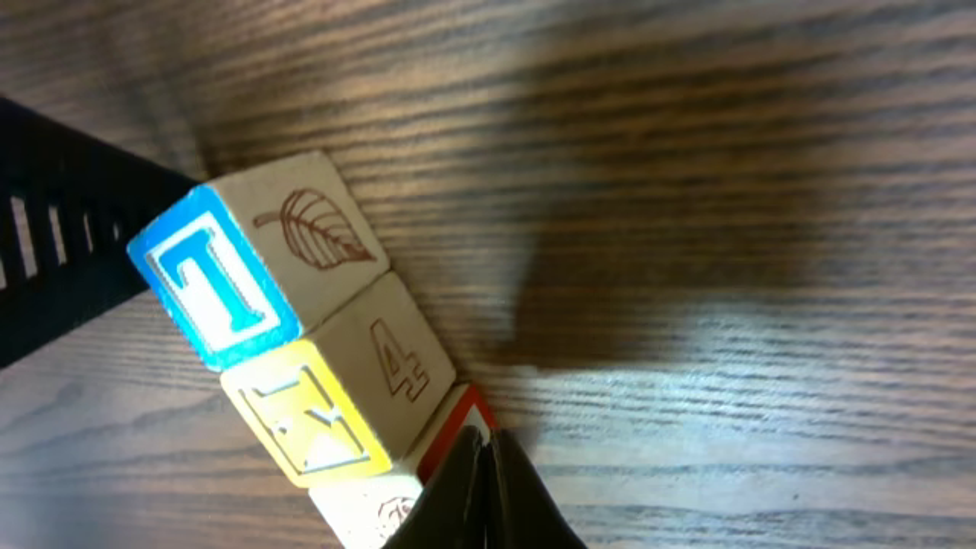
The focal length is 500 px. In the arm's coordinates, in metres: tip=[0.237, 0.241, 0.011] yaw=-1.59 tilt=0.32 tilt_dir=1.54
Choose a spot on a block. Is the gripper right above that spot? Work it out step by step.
Block: at (260, 253)
Spot straight below the gripper: (513, 388)
Gap right in the picture ≈ -0.037 m
Gap up in the picture ≈ 0.040 m
Picture right, in the arm's axes = (cos(yaw), sin(yaw)) = (cos(-1.59), sin(-1.59)) = (-0.019, -1.000)
Picture up, in the arm's axes = (-sin(yaw), cos(yaw)) = (1.000, -0.019)
Move = gap right * picture right + gap up * picture up = -0.037 * (-0.019, -1.000) + 0.040 * (1.000, -0.019) = (0.041, 0.036) m
New position = tip + move = (0.237, 0.241) + (0.041, 0.036) = (0.278, 0.277) m
Length of the move = sqrt(0.041^2 + 0.036^2) = 0.055 m
Lined up (within 0.02 m)? 0.055 >= 0.02, so no
